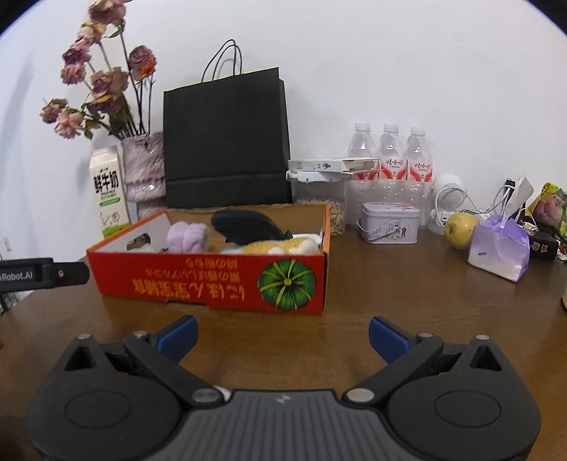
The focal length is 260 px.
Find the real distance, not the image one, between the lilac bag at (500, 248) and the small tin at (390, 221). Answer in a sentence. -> As the crow flies, the lilac bag at (500, 248) to the small tin at (390, 221) is 8.1 inches.
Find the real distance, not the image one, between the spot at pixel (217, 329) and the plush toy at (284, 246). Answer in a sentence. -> As the crow flies, the spot at pixel (217, 329) to the plush toy at (284, 246) is 4.6 inches.
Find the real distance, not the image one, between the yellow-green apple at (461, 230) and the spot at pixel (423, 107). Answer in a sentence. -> As the crow flies, the yellow-green apple at (461, 230) to the spot at pixel (423, 107) is 11.8 inches.
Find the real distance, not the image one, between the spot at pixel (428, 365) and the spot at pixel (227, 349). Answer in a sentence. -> As the crow flies, the spot at pixel (428, 365) to the spot at pixel (227, 349) is 7.8 inches.
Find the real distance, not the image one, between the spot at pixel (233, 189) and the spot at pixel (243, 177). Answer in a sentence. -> As the crow flies, the spot at pixel (233, 189) to the spot at pixel (243, 177) is 1.2 inches.
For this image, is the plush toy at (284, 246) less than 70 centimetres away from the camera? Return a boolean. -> True
